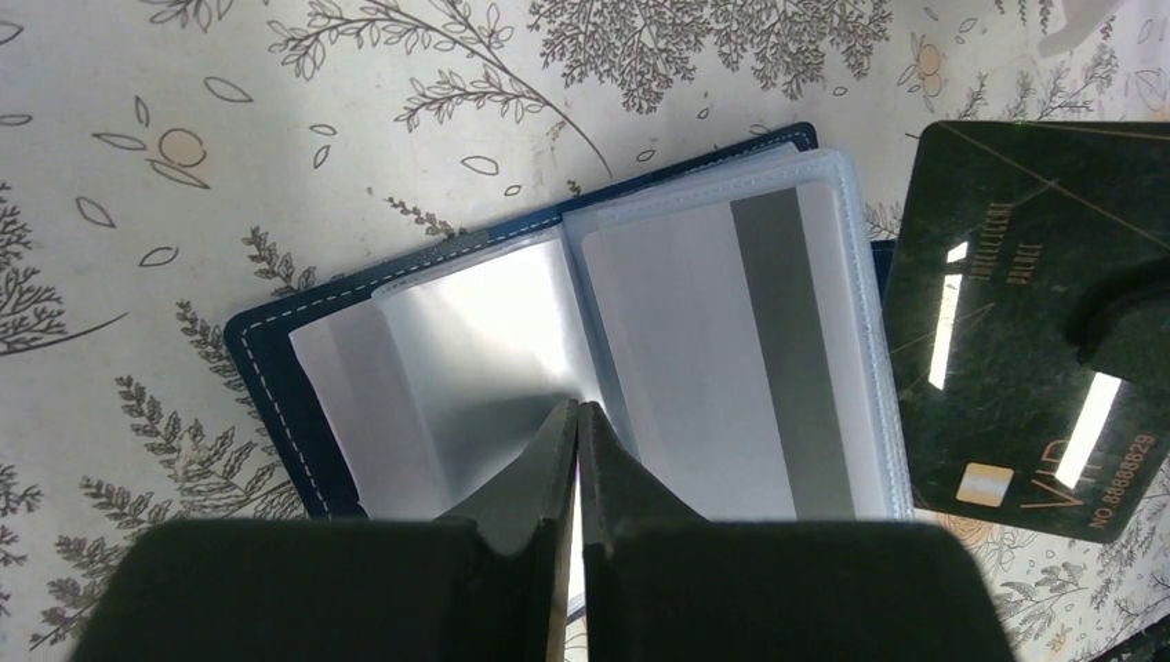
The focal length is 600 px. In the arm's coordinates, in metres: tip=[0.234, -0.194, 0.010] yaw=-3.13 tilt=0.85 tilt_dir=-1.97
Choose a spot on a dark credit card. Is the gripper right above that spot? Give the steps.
Dark credit card: pixel (1038, 203)
Where the gripper would land: (571, 407)
Error right in the picture ≈ 0.052 m
Error up in the picture ≈ 0.047 m
Picture right, in the arm's axes = (cos(yaw), sin(yaw)) = (cos(-3.13), sin(-3.13)) = (-1.000, -0.012)
Picture up, in the arm's axes = (-sin(yaw), cos(yaw)) = (0.012, -1.000)
Move = error right · picture right + error up · picture up = 0.052 · (-1.000, -0.012) + 0.047 · (0.012, -1.000) = (-0.051, -0.048) m
New position = tip + move = (0.234, -0.194) + (-0.051, -0.048) = (0.183, -0.242) m
Distance to move = √((-0.051)² + (-0.048)²) = 0.070 m
Lined up (within 0.02 m)? 0.070 ≥ 0.02, so no
